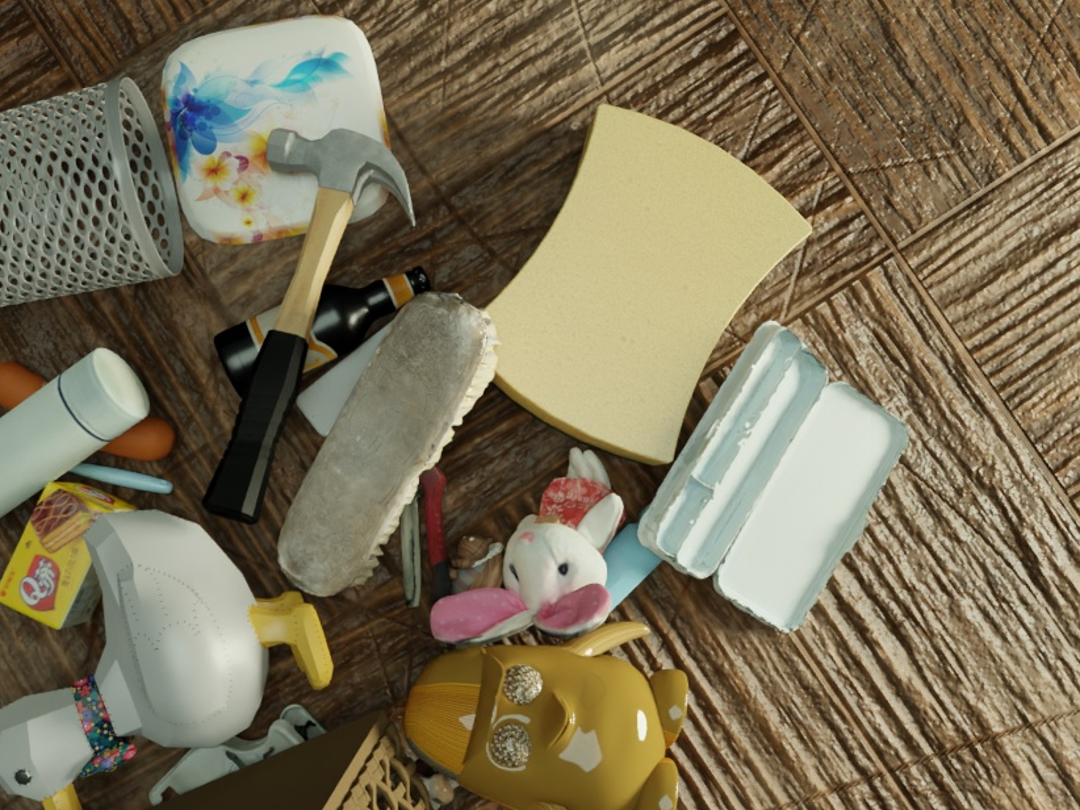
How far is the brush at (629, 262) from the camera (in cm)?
98.2
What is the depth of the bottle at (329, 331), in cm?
99.6
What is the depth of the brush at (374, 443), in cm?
95.1
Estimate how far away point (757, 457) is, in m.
0.945
